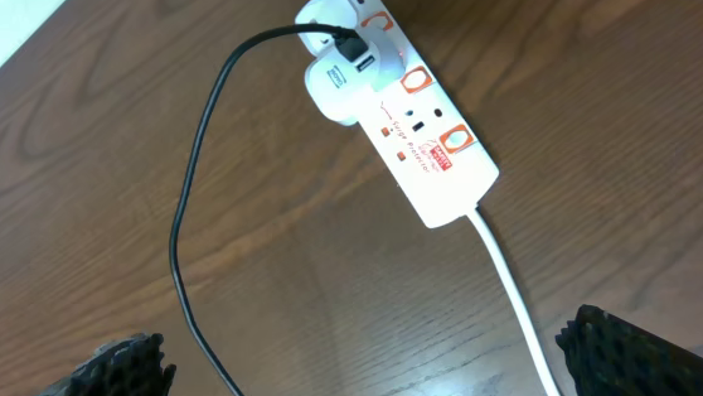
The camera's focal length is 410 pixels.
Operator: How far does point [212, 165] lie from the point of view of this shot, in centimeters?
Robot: Approximately 38.9 centimeters.
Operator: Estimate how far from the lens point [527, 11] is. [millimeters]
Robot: Point [527, 11] sits about 309 millimeters away.
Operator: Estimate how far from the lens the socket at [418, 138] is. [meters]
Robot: It's about 0.304 meters away.
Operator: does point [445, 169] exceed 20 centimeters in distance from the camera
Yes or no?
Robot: yes
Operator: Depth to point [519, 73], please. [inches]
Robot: Depth: 12.2 inches.
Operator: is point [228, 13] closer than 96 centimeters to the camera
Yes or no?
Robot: yes
